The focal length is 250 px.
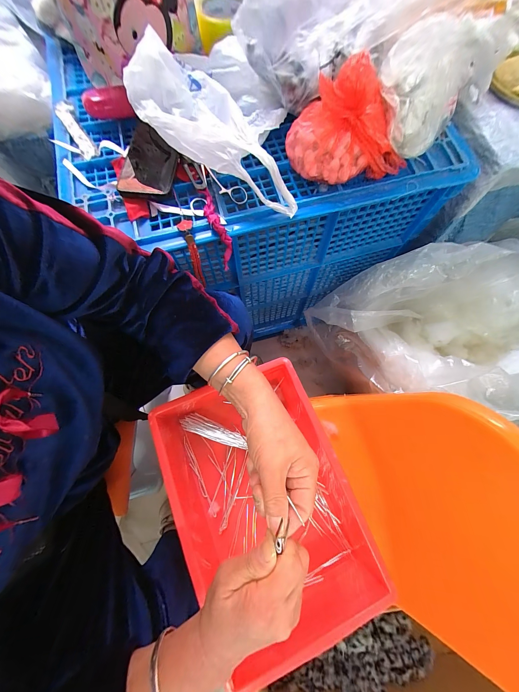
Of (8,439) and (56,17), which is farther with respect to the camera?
(56,17)

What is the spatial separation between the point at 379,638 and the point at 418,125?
99.7 centimetres

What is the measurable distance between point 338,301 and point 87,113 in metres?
0.566

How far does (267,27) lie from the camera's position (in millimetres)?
362

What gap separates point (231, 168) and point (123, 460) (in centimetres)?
56.3

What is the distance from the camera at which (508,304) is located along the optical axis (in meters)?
0.511

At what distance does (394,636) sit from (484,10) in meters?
1.129

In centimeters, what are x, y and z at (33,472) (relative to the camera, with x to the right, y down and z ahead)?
(-23.4, 13.1, 25.8)

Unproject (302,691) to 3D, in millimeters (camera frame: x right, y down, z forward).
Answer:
(97, 784, 566)

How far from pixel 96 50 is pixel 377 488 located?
836mm

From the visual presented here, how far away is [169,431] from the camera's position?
0.447 m

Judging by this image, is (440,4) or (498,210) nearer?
(440,4)

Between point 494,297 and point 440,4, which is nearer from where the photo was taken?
point 440,4

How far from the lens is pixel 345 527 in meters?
0.425

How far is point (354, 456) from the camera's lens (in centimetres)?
44.9

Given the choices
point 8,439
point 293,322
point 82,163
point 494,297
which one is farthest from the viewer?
point 293,322

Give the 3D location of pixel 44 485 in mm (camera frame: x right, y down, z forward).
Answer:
(-239, 155, 277)

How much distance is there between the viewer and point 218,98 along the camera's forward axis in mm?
360

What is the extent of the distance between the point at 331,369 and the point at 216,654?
0.674 metres

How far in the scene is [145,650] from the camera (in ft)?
0.794

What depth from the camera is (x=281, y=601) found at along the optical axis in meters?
0.203

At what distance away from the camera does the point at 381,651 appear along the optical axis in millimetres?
560

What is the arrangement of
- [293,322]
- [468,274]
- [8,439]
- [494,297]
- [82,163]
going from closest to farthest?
1. [8,439]
2. [82,163]
3. [468,274]
4. [494,297]
5. [293,322]
